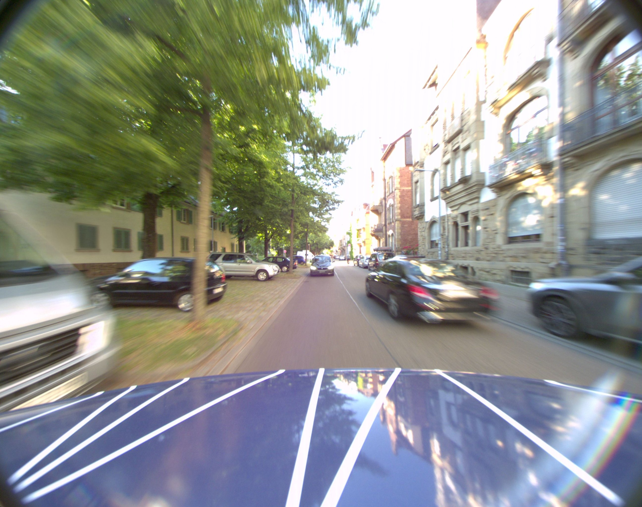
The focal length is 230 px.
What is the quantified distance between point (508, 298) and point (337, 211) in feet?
33.5

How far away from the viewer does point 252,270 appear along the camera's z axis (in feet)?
42.4

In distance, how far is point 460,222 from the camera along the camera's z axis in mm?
13502

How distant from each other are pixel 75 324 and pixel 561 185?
12074 mm

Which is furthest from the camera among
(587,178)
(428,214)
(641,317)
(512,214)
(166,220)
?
(166,220)

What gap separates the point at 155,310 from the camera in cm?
591

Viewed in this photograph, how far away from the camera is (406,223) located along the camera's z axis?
82.3 ft

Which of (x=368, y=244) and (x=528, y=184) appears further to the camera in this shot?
(x=368, y=244)

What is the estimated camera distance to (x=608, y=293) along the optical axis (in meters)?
3.28

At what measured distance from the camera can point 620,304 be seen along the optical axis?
125 inches

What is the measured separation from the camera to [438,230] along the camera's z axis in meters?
16.5

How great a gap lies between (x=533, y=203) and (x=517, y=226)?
1.08m

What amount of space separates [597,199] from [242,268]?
47.5ft

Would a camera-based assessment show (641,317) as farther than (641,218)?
No

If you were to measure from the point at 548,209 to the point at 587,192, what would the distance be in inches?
48.0

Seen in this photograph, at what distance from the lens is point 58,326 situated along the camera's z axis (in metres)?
1.94

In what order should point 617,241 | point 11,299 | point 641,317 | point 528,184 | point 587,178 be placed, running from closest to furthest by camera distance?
point 11,299
point 641,317
point 617,241
point 587,178
point 528,184

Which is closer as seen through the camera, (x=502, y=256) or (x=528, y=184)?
(x=528, y=184)

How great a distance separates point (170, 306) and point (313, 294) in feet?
17.5

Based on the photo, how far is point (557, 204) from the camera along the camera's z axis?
25.3ft

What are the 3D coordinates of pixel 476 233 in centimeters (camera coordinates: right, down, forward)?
(844, -122, 1233)

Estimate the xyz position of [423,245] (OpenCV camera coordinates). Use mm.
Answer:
(8287, -869, 18431)

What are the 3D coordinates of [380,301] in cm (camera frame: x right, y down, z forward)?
(155, 123, 606)
